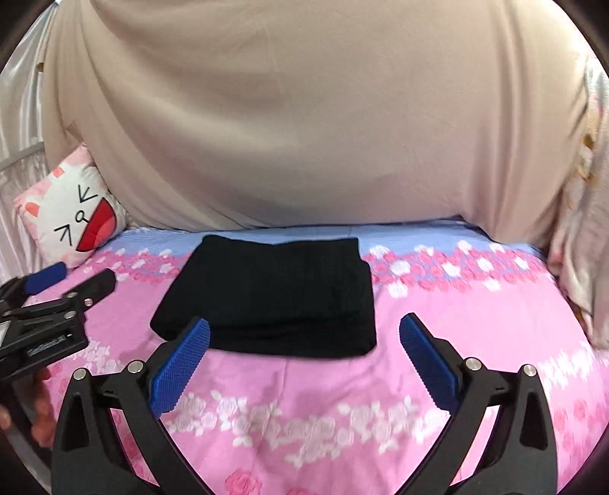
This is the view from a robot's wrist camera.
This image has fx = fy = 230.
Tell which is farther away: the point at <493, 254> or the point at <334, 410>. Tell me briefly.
The point at <493, 254>, by depth.

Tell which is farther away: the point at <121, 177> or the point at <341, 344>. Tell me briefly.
The point at <121, 177>, by depth.

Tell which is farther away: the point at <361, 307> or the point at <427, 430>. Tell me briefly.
The point at <361, 307>, by depth.

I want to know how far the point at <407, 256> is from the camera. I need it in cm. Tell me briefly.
Looks like 40.8 cm.

